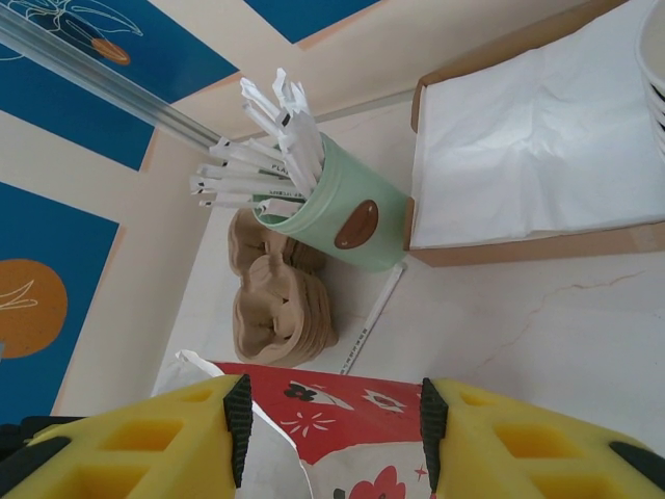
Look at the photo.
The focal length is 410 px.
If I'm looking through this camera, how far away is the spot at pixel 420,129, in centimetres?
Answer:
Approximately 44.6 centimetres
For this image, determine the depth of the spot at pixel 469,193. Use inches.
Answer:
Approximately 15.0 inches
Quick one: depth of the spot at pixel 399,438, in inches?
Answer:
Approximately 7.6 inches
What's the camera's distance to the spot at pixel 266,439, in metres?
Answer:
Approximately 0.288 metres
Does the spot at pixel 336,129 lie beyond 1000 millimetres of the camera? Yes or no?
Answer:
No
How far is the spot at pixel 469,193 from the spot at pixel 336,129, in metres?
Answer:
Approximately 0.304 metres
